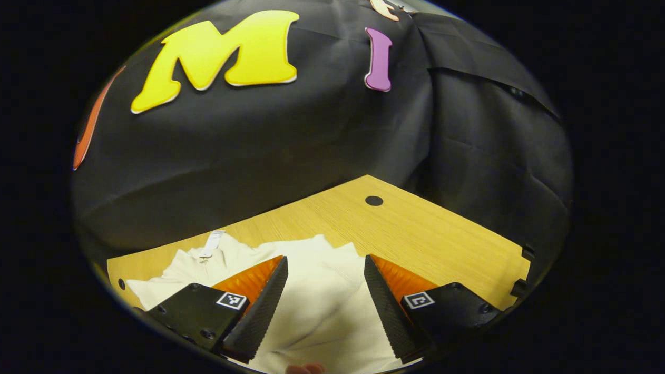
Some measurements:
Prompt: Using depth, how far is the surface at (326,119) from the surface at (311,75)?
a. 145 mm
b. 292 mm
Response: a. 145 mm

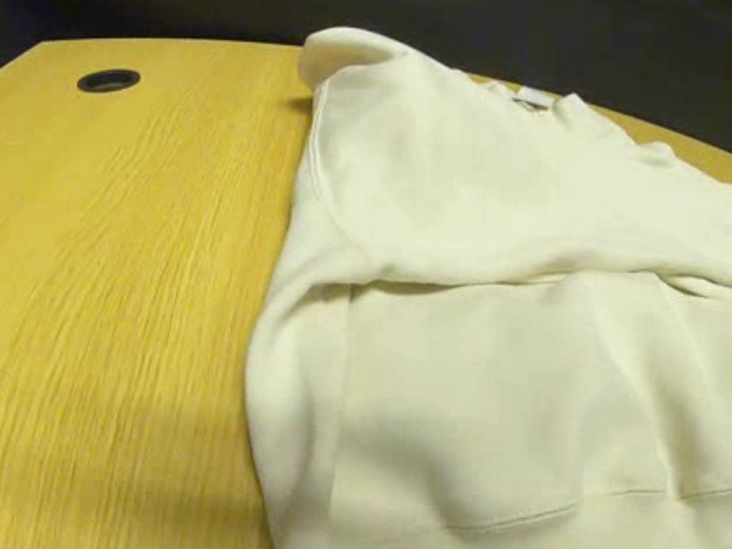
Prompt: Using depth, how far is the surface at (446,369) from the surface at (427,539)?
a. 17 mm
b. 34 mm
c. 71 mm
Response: c. 71 mm

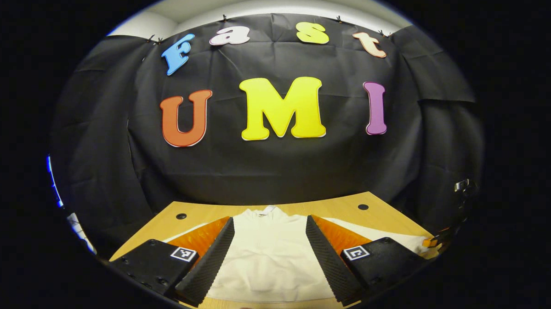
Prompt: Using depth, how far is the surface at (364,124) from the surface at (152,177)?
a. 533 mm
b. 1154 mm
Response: b. 1154 mm

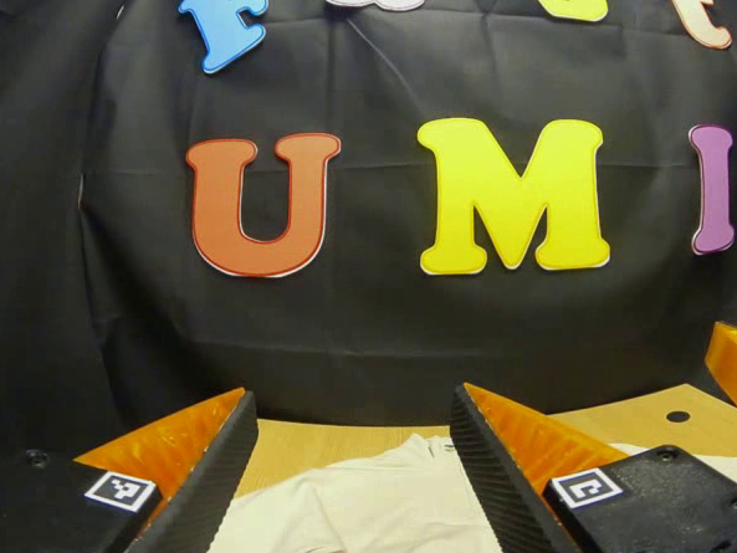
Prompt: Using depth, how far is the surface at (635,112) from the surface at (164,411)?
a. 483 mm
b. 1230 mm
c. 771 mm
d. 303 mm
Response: b. 1230 mm

